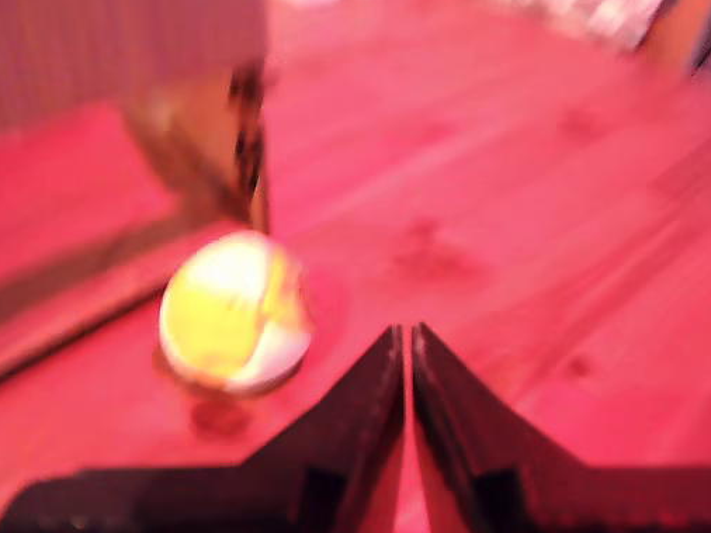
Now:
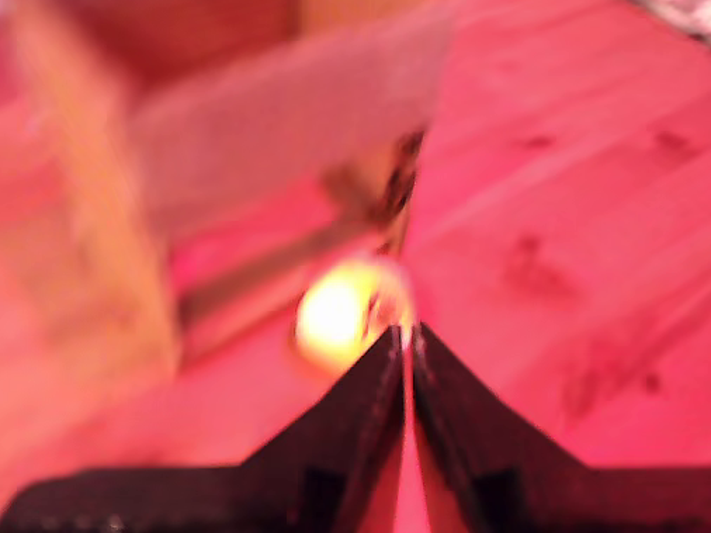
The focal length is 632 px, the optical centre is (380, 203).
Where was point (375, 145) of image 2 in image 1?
[184, 66]
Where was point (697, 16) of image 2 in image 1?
[596, 21]
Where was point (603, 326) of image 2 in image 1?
[515, 307]
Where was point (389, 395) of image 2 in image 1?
on the gripper
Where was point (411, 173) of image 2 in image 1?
[256, 131]
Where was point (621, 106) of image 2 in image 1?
[525, 98]
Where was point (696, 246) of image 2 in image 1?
[617, 219]
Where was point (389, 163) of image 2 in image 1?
[234, 128]
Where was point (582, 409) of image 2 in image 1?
hidden
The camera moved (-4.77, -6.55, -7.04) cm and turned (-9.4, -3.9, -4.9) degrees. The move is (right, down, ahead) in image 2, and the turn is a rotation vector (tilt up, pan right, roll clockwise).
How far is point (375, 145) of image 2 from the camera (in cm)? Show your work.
In image 1: (184, 66)
Lens distortion: small
Corrected for the turn = (184, 66) rotated by (9.4, 3.9, 4.9) degrees = (239, -59)
Shift in y = -59 - 145 = -204 px
Pixels from centre = -59 - 203 = -262 px
Depth = (focal length * move down - pixels from centre * move ahead) / shift = (632 * (-6.55) - (-262) * (-7.04)) / (-204) = (-4139.6 - 1844.48) / (-204) = -5984.08 / (-204) = 29.3 cm
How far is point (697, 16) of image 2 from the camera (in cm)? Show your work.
In image 1: (596, 21)
Lens distortion: small
Corrected for the turn = (596, 21) rotated by (9.4, 3.9, 4.9) degrees = (682, -81)
Shift in y = -81 - 16 = -97 px
Pixels from centre = -81 - 203 = -284 px
Depth = (focal length * move down - pixels from centre * move ahead) / shift = (632 * (-6.55) - (-284) * (-7.04)) / (-97) = (-4139.6 - 1999.36) / (-97) = -6138.96 / (-97) = 63.3 cm
